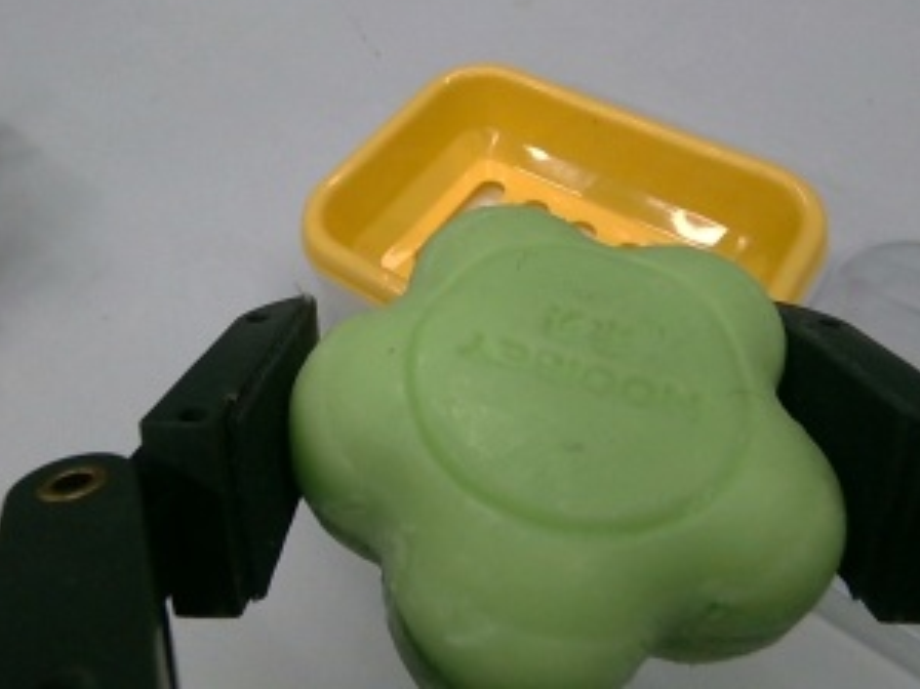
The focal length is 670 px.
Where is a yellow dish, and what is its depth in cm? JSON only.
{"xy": [564, 121], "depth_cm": 21.0}
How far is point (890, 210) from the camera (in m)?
0.214
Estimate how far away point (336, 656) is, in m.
0.161
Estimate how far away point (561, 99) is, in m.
0.207
